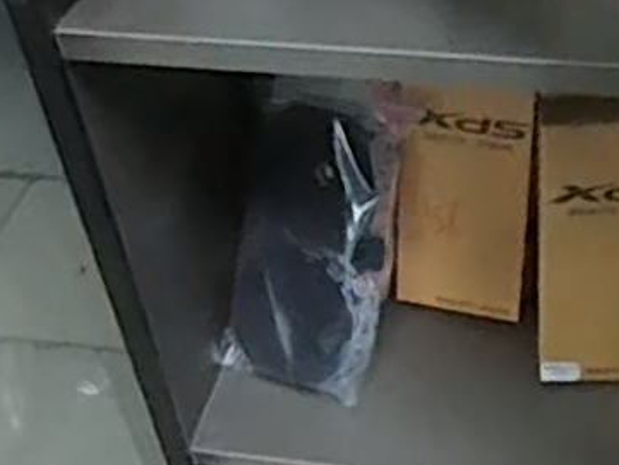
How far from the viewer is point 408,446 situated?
0.760 metres

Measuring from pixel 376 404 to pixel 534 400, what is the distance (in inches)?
4.27

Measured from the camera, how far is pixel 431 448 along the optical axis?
0.757 meters

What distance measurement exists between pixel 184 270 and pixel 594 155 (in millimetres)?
284

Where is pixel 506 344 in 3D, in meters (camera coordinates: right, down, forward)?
(0.136, 0.077, 0.757)

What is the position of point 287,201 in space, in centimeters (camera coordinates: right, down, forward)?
(-1.4, -2.0, 72.0)

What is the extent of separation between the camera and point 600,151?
62.0 cm

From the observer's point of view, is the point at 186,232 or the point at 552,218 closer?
the point at 552,218

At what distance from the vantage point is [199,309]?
755 mm

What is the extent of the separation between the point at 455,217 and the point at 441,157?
44 mm

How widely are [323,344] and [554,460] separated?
17.4 centimetres

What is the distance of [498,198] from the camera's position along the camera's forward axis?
0.716m

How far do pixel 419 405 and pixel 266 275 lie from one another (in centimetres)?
14.1

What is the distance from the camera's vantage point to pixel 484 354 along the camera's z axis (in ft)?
2.489

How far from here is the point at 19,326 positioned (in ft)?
4.541

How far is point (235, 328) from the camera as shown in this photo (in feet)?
2.486

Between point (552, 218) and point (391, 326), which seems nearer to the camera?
point (552, 218)

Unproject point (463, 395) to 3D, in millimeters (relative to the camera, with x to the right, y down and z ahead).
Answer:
(106, 112, 759)

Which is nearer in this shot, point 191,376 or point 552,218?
point 552,218

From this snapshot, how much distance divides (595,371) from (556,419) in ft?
0.171

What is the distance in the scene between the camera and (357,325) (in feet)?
2.341
